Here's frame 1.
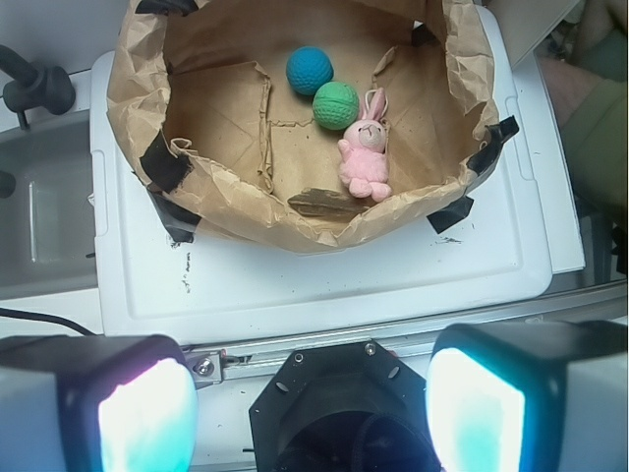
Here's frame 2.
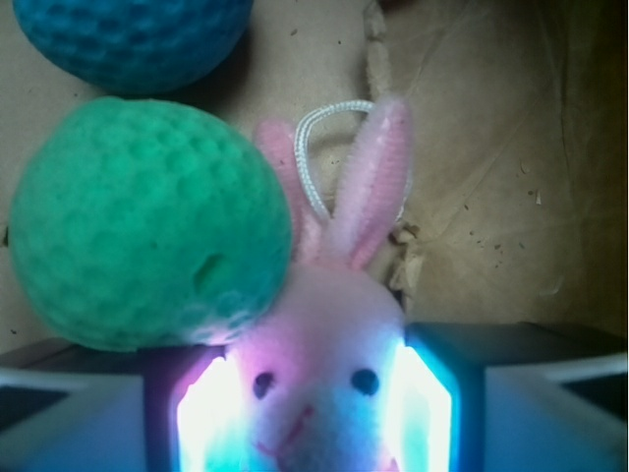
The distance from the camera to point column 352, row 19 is 7 cm.
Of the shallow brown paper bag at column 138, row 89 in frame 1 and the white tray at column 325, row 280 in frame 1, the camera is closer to the shallow brown paper bag.
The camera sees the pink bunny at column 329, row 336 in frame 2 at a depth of 5 cm.
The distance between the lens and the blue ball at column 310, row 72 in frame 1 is 27 cm.
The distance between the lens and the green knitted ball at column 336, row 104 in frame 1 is 27 cm.
